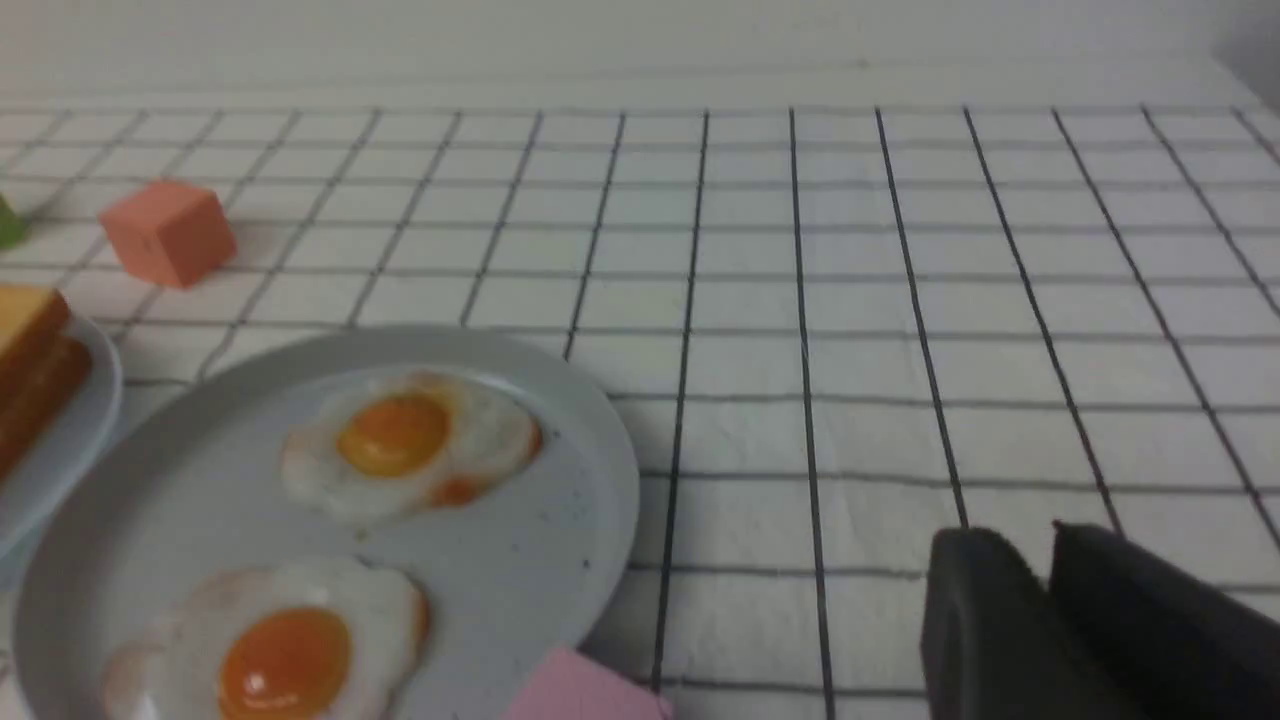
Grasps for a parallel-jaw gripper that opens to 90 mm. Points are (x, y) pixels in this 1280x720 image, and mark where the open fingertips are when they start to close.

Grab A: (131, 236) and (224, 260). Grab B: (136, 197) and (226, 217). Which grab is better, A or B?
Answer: A

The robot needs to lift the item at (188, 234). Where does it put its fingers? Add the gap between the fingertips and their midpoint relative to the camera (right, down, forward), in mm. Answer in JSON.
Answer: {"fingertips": [[114, 290], [236, 211]], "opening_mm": 70, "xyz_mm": [-220, -59, 418]}

